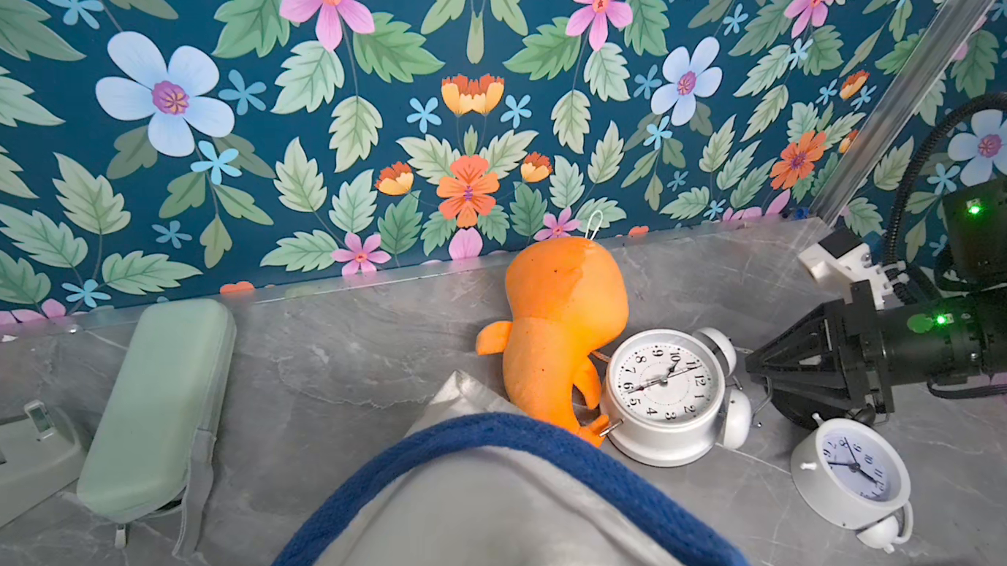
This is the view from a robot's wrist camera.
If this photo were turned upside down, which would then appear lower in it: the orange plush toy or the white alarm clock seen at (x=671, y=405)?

the orange plush toy

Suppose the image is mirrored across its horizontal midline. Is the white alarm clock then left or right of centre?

right

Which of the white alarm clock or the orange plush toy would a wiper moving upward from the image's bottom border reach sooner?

the white alarm clock

